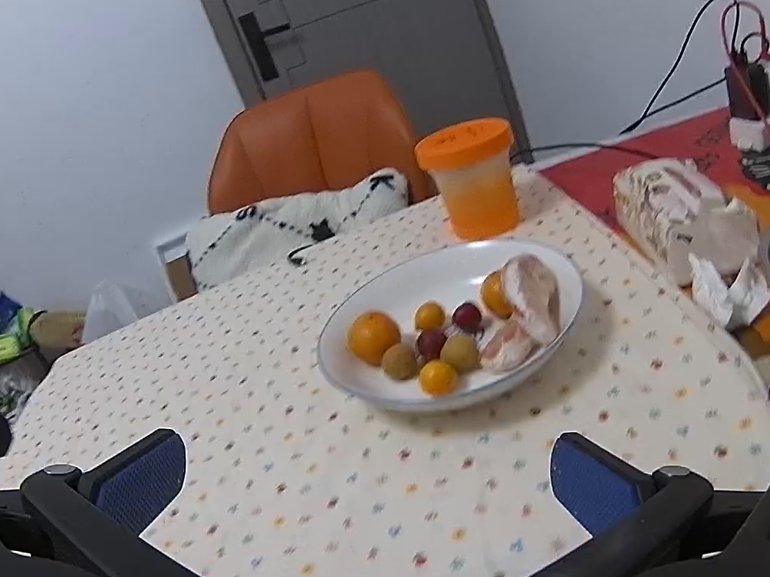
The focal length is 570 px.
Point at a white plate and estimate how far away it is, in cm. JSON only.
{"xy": [453, 273], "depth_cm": 50.6}
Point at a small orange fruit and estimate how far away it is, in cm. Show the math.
Position in the image: (372, 332)
Edge pixels: (356, 355), (389, 316)
Size in the image = sqrt((389 - 356)**2 + (355 - 316)**2) = 51 px
True size ~ 4.0 cm
Distance = focal length * true size / size in the image = 570 * 4.0 / 51 = 44.7 cm
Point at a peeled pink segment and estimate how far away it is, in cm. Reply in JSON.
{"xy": [530, 284], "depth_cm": 40.0}
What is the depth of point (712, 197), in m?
0.382
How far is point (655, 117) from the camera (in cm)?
112.1
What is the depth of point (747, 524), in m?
0.065
